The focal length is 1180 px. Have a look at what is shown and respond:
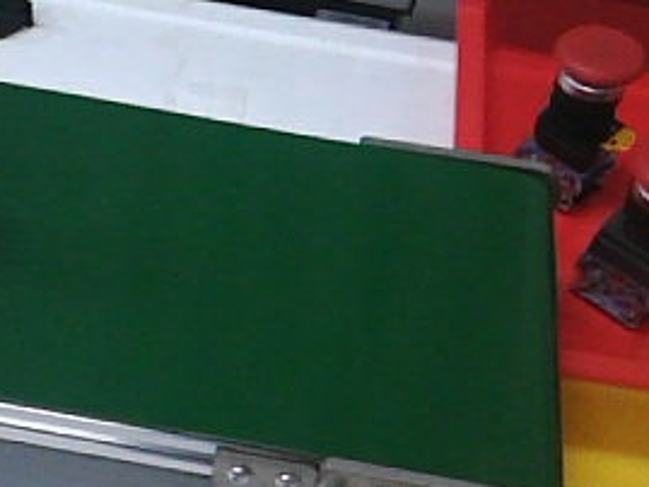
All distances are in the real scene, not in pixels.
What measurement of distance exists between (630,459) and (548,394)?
0.089m

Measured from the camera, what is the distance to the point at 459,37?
600 mm

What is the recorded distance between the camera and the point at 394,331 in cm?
40.9

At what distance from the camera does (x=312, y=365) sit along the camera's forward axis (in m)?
0.395

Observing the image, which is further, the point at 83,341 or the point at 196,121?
the point at 196,121

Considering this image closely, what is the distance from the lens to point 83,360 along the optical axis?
382mm

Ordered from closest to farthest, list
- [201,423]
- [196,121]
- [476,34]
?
[201,423] < [196,121] < [476,34]

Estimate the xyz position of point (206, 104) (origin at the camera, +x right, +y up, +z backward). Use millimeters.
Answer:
(-58, 68, -582)

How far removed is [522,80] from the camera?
0.625 m

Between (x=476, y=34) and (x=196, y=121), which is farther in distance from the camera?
(x=476, y=34)

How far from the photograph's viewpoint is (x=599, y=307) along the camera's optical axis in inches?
20.41

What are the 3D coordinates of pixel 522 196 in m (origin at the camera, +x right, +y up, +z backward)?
(0.074, 0.017, -0.463)

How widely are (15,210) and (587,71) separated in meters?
0.243

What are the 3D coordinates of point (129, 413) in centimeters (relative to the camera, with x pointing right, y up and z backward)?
(-6.2, -5.4, -37.0)

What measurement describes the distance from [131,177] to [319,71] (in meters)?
0.196

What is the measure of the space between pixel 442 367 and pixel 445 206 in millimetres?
77

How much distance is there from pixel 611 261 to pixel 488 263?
88mm

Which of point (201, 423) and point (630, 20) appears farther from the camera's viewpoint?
point (630, 20)

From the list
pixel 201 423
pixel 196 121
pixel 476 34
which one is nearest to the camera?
pixel 201 423

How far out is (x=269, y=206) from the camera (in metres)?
0.441

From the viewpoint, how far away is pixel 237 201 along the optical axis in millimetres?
440

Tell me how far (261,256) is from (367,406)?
0.233ft

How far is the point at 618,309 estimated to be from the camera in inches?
20.20
